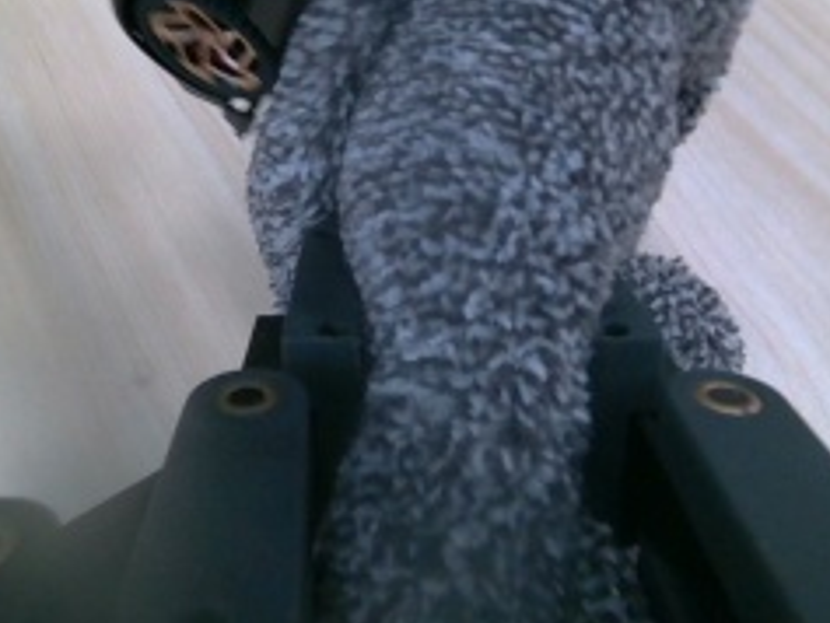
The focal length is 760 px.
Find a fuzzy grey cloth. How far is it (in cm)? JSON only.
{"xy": [509, 246], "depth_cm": 7.1}
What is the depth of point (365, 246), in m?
0.077
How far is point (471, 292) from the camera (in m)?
0.070
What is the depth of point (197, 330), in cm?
17.1
